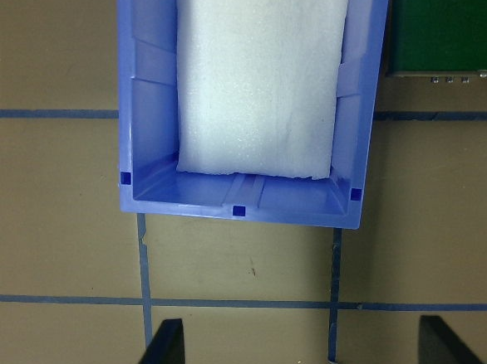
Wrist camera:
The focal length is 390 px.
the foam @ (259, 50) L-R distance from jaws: left by 0.023m
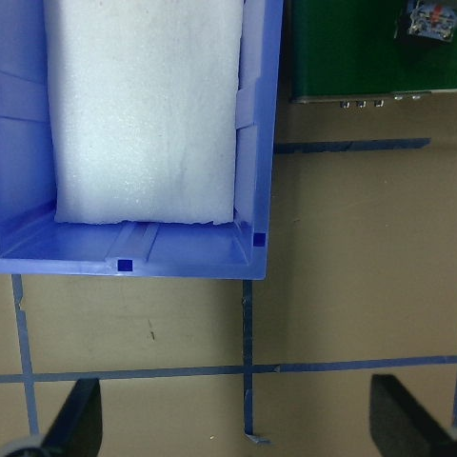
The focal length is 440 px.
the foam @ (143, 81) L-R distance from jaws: left by 0.061m
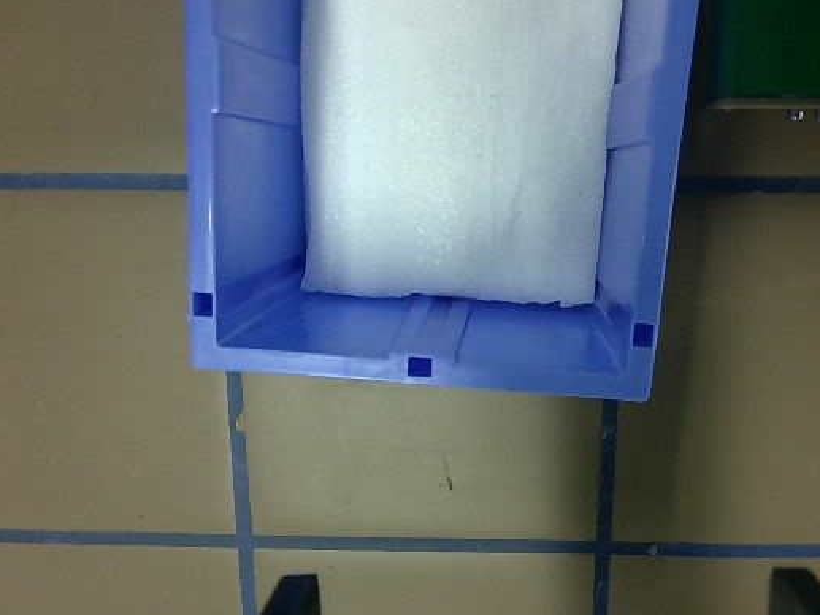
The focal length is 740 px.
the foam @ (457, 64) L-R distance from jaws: left by 0.027m
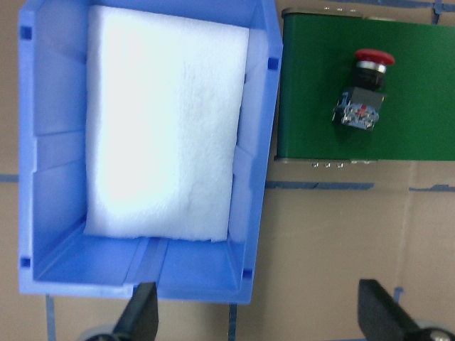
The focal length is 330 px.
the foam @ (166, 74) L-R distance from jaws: left by 0.082m
